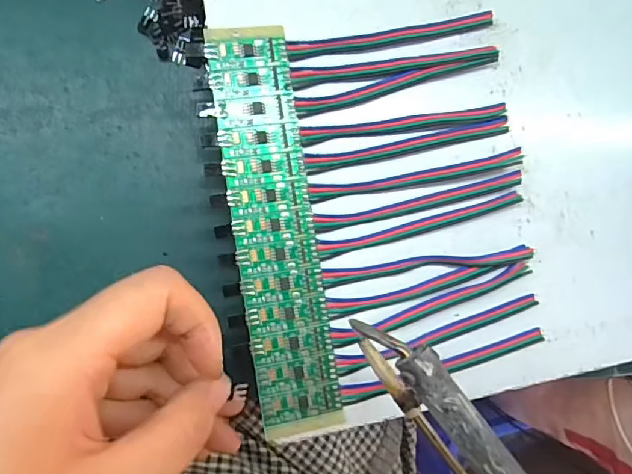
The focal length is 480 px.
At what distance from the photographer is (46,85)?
0.21 meters

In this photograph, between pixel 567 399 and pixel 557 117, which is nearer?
pixel 557 117

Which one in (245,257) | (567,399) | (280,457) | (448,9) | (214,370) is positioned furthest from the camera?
(567,399)

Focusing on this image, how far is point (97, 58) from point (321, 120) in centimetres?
10.9

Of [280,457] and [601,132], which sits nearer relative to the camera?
[601,132]

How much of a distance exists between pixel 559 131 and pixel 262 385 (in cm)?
17.6

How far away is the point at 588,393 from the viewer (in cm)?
58.8

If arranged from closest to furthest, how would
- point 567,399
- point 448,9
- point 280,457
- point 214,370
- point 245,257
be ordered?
point 214,370 → point 245,257 → point 448,9 → point 280,457 → point 567,399

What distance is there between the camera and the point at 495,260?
0.21 m

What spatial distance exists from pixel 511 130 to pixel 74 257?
8.05 inches

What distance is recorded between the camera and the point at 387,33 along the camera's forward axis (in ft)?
0.69

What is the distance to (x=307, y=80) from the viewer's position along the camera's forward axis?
0.666 feet

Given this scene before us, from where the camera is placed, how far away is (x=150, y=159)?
223 mm

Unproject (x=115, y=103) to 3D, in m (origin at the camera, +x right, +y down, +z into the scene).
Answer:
(-0.092, -0.061, 0.222)

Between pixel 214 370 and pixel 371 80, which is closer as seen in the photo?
pixel 214 370

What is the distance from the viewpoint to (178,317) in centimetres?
15.1

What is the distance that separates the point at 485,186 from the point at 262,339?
0.12m

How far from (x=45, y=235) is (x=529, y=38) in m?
0.24

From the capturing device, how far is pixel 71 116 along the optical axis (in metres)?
0.22

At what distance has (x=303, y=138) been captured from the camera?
0.20m

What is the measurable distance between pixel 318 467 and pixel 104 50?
279mm

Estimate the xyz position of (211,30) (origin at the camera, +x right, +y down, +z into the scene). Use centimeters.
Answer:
(-4.2, -8.4, 19.6)

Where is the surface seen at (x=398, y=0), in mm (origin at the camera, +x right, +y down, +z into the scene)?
(37, -104, 213)
